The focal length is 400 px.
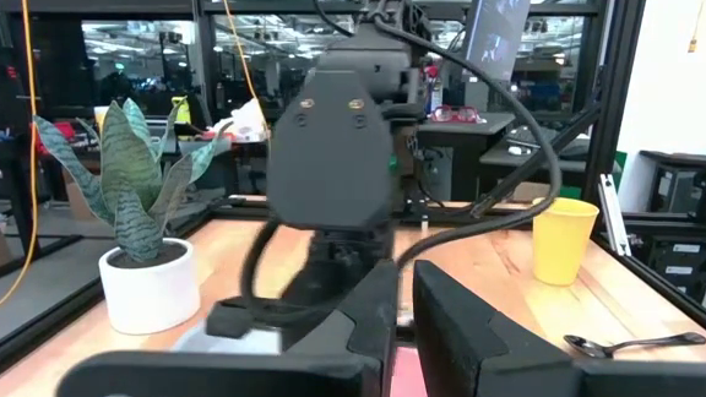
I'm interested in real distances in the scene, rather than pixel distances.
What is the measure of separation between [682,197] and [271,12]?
3541 millimetres

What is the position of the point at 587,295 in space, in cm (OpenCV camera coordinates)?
(31.1, 12.9, 50.7)

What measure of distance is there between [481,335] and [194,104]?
2.61 m

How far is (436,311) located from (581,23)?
4.17 meters

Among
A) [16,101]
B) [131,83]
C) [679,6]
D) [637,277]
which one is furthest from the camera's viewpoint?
[131,83]

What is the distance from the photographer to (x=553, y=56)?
350.7cm

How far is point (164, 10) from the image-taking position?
10.746 feet

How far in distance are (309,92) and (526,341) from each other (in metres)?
0.17

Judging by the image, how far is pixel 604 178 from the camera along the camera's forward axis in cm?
69.9

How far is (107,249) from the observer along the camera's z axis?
2694 mm

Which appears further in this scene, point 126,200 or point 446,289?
point 126,200

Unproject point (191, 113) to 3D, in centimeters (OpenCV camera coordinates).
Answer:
(-94.3, -49.8, 236.6)

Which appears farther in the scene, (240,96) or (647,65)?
(240,96)

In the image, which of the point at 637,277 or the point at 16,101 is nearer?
the point at 637,277

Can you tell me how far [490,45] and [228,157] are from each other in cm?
176.2

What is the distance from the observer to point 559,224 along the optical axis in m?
0.51

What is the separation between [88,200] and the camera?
41.8 centimetres

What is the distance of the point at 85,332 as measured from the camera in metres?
0.43

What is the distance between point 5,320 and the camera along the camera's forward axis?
1.86m

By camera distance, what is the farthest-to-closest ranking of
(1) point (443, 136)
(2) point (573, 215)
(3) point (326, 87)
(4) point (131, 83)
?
(4) point (131, 83), (1) point (443, 136), (2) point (573, 215), (3) point (326, 87)

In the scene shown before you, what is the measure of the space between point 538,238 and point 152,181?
483 millimetres

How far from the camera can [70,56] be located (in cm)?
346.8

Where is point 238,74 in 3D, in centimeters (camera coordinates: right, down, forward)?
(-97.7, -106.0, 344.7)
